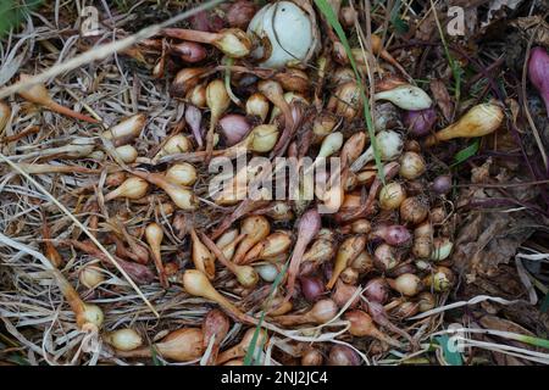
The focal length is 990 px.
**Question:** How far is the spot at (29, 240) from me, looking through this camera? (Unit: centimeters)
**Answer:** Approximately 97.6 centimeters.

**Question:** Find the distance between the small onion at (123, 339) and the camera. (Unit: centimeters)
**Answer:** Approximately 94.8 centimeters.

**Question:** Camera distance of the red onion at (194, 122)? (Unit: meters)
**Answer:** Approximately 1.004 meters.

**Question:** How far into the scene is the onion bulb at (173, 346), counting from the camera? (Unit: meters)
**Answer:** Approximately 0.956 meters.

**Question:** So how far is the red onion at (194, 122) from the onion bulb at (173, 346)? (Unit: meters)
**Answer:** Approximately 0.225 meters.

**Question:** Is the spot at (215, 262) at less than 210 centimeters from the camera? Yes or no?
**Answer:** Yes.

